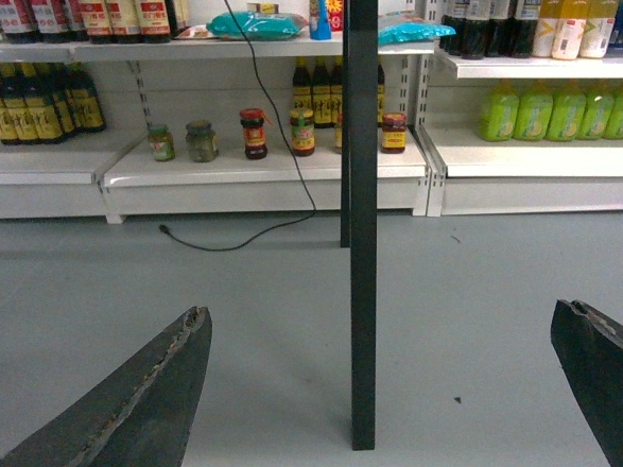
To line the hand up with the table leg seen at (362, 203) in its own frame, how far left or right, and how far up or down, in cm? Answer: 1.1 cm right, then 18.4 cm down.
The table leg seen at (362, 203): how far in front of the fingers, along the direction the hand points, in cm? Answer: About 40.6 cm.
